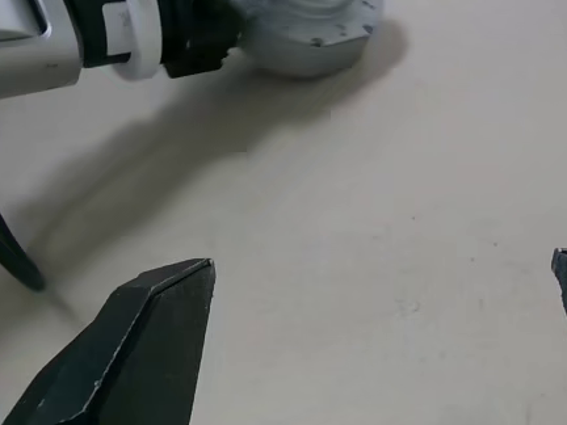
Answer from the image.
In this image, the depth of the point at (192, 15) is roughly 22.7 centimeters.
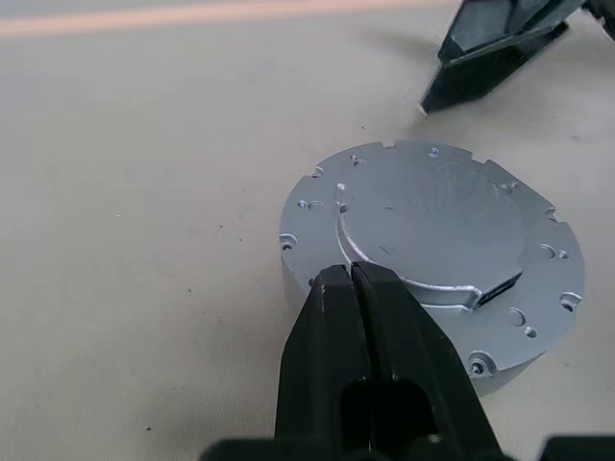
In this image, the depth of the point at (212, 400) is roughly 12.3 centimeters.
